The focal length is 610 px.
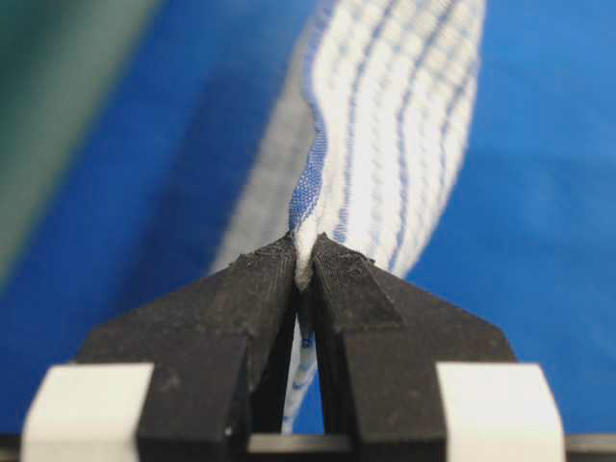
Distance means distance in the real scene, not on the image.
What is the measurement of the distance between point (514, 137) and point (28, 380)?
319 millimetres

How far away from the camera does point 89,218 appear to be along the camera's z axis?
15.43 inches

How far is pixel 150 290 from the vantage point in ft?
1.177

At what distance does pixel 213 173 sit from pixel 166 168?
0.034 metres

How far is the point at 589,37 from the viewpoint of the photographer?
417mm

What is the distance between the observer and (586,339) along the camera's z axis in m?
0.300

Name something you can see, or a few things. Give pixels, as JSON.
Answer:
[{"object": "towel", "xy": [394, 125]}]

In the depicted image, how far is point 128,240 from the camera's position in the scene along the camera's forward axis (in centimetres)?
38.2

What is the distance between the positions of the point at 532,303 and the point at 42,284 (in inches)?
11.02

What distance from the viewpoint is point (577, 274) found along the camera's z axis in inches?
12.62

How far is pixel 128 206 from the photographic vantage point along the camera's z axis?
0.396 m

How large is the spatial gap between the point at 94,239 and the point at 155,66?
0.144 m

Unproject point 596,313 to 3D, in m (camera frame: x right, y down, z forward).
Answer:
(0.150, 0.043, 0.307)

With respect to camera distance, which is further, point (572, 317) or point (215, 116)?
point (215, 116)

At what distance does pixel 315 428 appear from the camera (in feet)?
1.015

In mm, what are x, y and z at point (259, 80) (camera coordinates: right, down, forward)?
(-28, -107, 446)

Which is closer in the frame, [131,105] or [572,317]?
[572,317]
